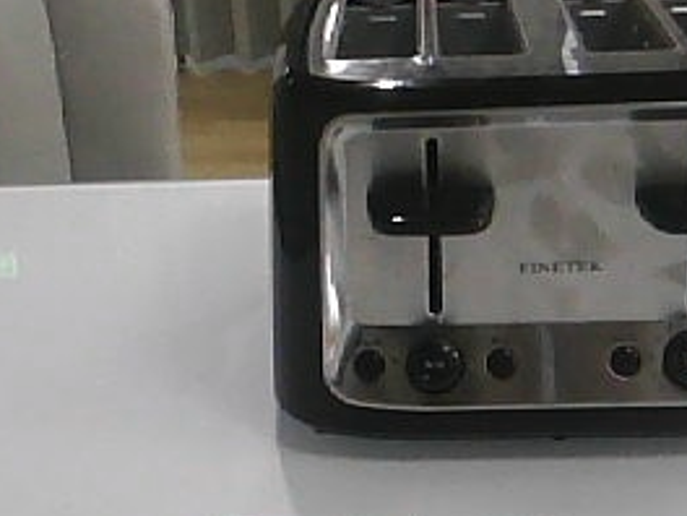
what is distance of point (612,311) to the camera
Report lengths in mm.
about 561 mm
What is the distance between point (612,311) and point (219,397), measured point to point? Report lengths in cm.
about 20.8 cm
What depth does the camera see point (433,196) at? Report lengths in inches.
about 21.1 in
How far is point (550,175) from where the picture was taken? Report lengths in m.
about 0.537 m
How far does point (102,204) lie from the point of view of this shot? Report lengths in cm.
about 91.5 cm
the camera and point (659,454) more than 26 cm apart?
yes
